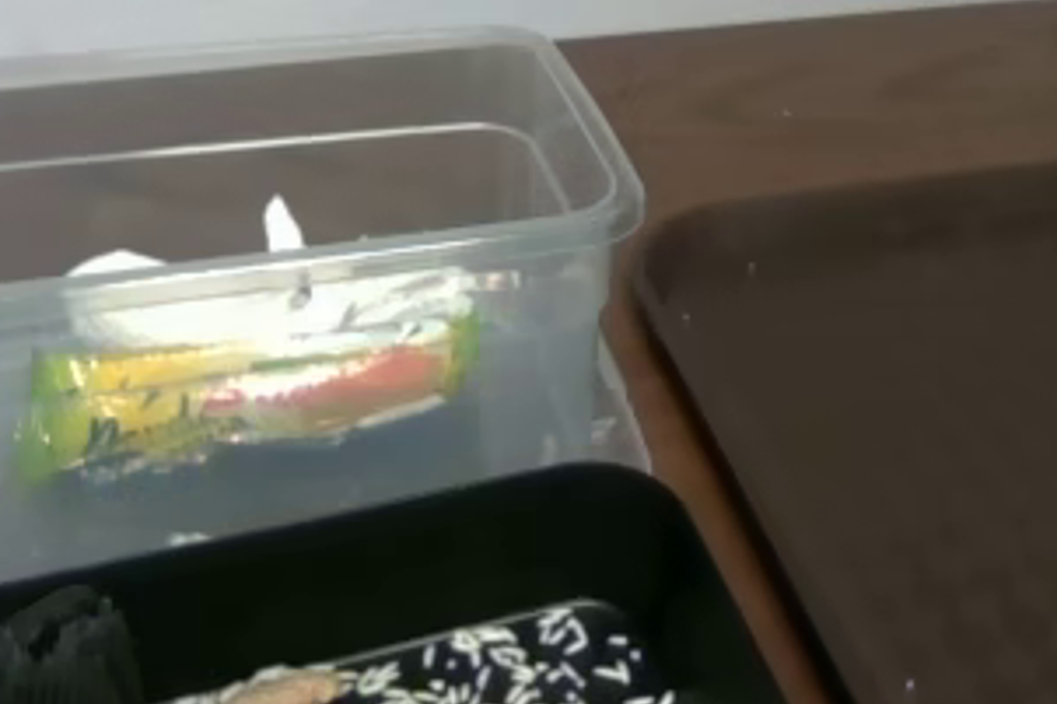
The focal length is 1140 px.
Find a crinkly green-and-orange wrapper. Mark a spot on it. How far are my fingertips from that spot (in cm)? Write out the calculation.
Where the fingertips would meet: at (646, 640), depth: about 9.5 cm
Crinkly green-and-orange wrapper: at (138, 411), depth: about 25.8 cm
Ahead = object depth - fingertip depth = 25.8 - 9.5 = 16.3 cm
Right of the fingertips: about -11.8 cm
Down from the fingertips: about 0.6 cm
Straight-line distance = sqrt(ahead^2 + right^2 + down^2) = sqrt(16.3^2 + (-11.8)^2 + 0.6^2) = 20.1 cm
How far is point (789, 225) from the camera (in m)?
0.46
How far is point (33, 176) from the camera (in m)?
0.35
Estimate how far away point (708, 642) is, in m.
0.26
